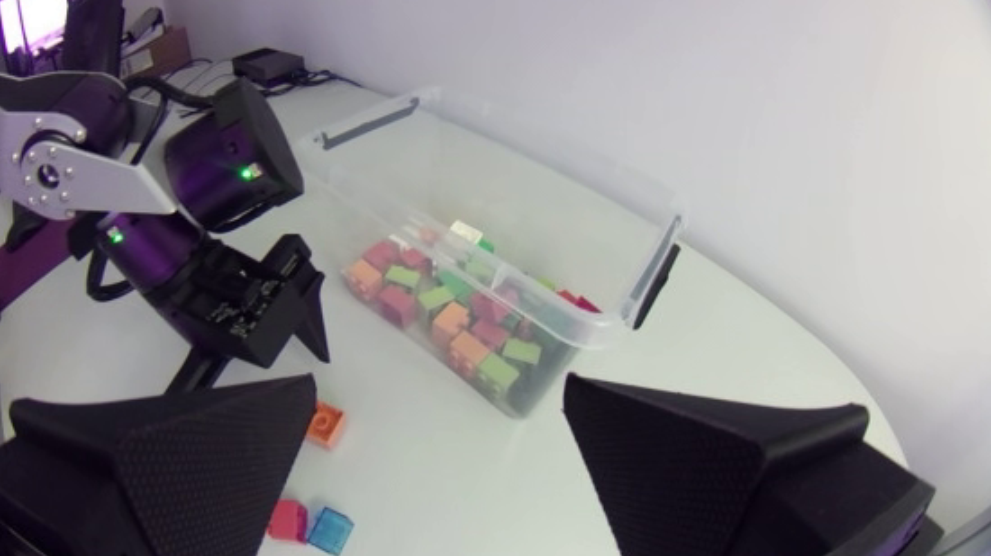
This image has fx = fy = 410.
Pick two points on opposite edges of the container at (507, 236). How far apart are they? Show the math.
Real size ≈ 23.5 cm
Edges: (395, 328), (547, 129)
Size in the image = √((547 − 395)² + (328 − 129)²) = 250 px
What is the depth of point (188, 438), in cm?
4.8
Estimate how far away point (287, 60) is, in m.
0.878
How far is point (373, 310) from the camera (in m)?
0.412
